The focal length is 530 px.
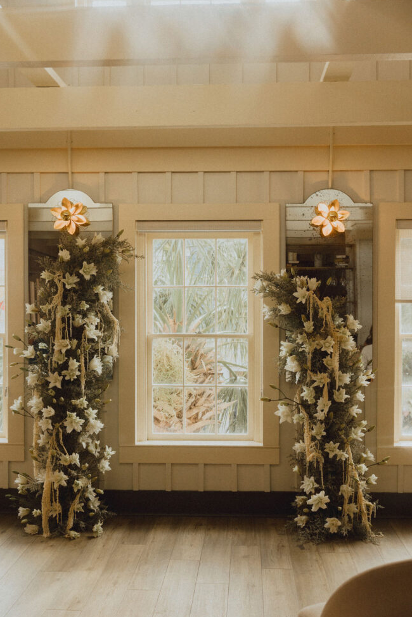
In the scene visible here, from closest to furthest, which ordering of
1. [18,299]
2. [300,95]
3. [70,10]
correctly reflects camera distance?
1. [70,10]
2. [300,95]
3. [18,299]

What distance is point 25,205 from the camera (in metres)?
4.17

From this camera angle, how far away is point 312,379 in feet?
12.1

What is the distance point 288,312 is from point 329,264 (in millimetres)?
594

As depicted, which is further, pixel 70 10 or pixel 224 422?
pixel 224 422

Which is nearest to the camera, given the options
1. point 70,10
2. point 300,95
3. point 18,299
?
point 70,10

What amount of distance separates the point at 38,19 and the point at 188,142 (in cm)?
191

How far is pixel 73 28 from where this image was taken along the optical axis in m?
2.20

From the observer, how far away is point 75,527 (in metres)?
3.77

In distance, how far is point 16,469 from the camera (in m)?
4.20

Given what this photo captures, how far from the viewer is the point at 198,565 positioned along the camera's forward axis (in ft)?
10.8

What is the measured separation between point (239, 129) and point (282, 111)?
0.33m

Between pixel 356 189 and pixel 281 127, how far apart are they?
0.86 m

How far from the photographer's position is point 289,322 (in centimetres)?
382

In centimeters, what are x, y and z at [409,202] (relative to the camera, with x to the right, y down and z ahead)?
(156, -82, 411)

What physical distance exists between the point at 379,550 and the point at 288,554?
610 millimetres

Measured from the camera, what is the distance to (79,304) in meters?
3.72

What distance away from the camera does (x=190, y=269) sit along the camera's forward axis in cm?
427

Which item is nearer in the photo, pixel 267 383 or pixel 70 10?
pixel 70 10

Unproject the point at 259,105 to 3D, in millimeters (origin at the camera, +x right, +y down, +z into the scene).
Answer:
(357, -1351, 3554)

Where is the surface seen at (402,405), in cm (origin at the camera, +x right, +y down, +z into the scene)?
(154, 77, 420)

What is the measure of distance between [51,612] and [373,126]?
359cm
